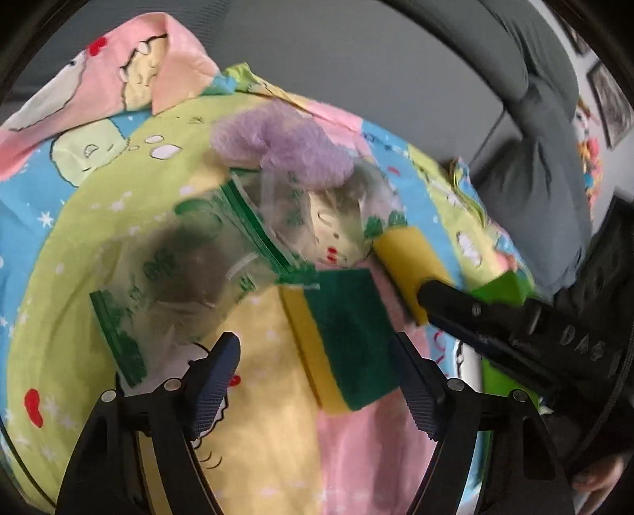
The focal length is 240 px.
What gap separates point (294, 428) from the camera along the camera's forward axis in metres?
0.126

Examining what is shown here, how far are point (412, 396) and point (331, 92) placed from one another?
53.2cm

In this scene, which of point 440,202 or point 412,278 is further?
point 440,202

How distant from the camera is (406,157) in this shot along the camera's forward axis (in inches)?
17.27

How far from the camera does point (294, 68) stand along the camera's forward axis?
364mm

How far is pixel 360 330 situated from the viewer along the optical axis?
0.143 meters

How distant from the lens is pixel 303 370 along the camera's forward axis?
149 mm

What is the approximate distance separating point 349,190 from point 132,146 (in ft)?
0.801

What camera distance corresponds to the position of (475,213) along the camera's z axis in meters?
0.462

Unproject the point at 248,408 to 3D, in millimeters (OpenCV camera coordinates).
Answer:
(-38, 80, 123)

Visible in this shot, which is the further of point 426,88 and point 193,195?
point 426,88

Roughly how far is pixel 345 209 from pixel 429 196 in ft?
0.822

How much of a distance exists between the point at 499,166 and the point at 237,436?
2.589 ft

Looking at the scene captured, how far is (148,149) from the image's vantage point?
192 millimetres

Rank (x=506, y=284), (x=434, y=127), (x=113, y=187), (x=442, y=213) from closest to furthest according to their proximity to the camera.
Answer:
(x=113, y=187), (x=506, y=284), (x=442, y=213), (x=434, y=127)

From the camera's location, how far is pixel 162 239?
0.306ft

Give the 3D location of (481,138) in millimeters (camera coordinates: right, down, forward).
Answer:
(457, -360, 474)

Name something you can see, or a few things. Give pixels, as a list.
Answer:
- cartoon-print cloth (99,197)
- purple mesh scrubber (277,146)
